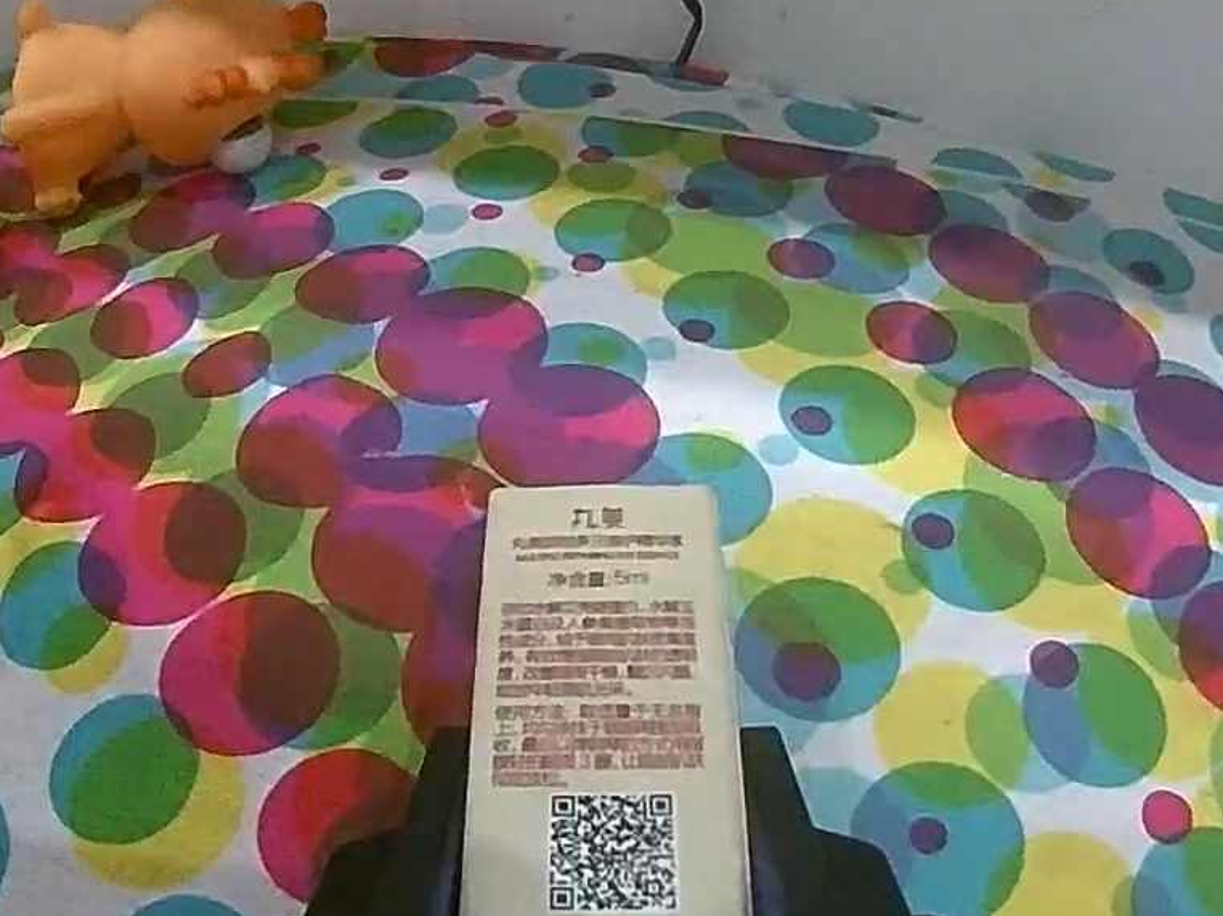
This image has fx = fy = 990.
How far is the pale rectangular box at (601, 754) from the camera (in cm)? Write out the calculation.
Physical span ≈ 2.9 cm
Opposite edges: (467, 753), (741, 757)
Span in pixels = √((741 - 467)² + (757 - 753)²) = 274 px
Depth = focal length × physical span / span in pixels = 990 × 2.9 / 274 = 10.5 cm
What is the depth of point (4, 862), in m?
0.12
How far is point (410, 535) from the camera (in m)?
0.16
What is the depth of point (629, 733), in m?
0.10
